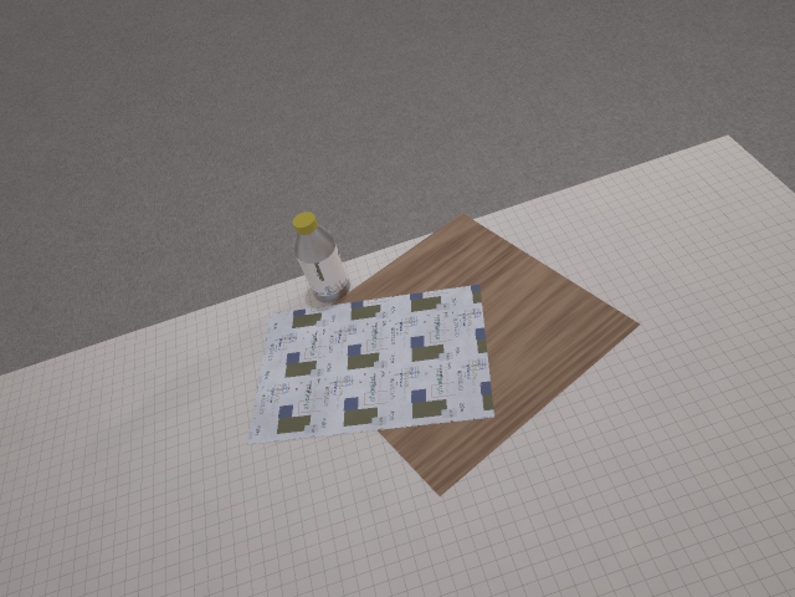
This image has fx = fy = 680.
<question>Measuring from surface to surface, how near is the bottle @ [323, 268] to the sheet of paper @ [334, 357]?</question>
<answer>0.5 centimeters.</answer>
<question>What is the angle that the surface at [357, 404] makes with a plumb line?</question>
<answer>90 deg.</answer>
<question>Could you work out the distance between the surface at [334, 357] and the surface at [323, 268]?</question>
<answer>12.0 centimeters.</answer>
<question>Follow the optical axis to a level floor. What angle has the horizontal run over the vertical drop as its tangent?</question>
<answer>44 deg.</answer>
